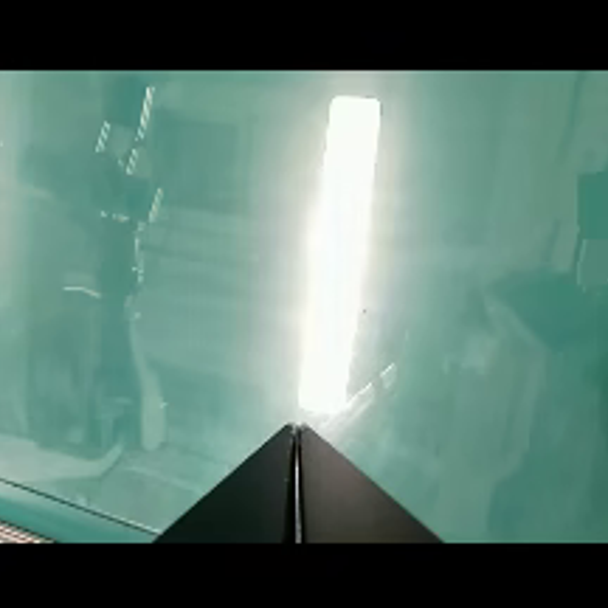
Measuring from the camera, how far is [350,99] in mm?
300

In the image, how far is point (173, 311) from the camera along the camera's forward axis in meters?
0.349

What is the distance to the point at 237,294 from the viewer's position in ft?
1.097

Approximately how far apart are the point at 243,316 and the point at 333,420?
7.1 cm

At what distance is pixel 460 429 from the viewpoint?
306 mm

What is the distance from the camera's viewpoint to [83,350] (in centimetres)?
37.5

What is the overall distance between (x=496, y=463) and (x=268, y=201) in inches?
6.51

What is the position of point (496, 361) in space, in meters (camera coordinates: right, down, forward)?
(0.087, 0.026, 0.296)

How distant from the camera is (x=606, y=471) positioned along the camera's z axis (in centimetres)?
28.8

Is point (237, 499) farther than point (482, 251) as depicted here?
No

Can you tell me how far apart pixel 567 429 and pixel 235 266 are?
6.85 inches

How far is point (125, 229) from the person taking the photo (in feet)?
1.151

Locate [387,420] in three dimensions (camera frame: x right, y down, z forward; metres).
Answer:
(0.041, 0.058, 0.318)

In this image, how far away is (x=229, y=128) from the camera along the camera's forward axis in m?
0.321

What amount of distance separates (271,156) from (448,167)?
84mm

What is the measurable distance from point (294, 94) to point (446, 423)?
17.1 cm

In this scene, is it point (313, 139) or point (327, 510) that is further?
point (313, 139)

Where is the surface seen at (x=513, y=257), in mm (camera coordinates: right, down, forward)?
(90, -20, 288)

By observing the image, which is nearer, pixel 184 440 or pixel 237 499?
pixel 237 499

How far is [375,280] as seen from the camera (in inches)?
12.18

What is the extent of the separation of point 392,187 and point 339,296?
0.057 metres
